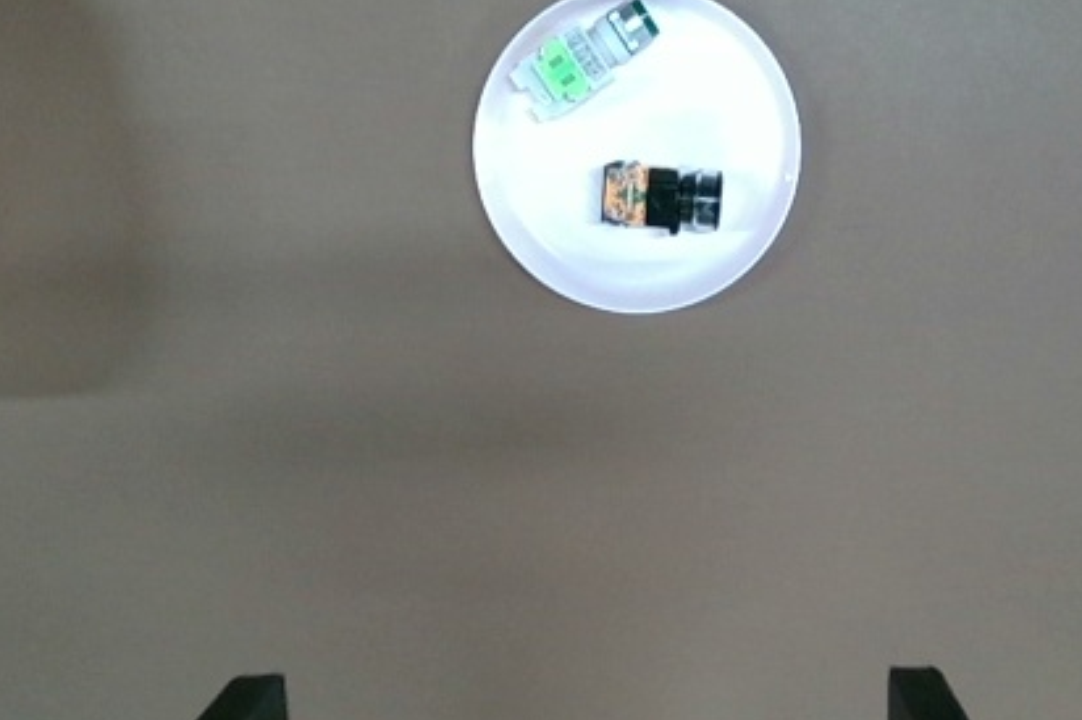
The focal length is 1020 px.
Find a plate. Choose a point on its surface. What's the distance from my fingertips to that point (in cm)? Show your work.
Where the fingertips would meet: pixel (588, 689), depth: about 16.4 cm
Plate: pixel (705, 103), depth: about 58.3 cm
Forward = object depth - fingertip depth = 58.3 - 16.4 = 41.9 cm
Right of the fingertips: about 3.9 cm
Down from the fingertips: about -18.3 cm
Total distance = sqrt(forward^2 + right^2 + down^2) = sqrt(41.9^2 + 3.9^2 + (-18.3)^2) = 45.9 cm
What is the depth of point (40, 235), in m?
0.613
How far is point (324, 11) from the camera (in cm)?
58.2
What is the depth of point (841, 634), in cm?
64.3
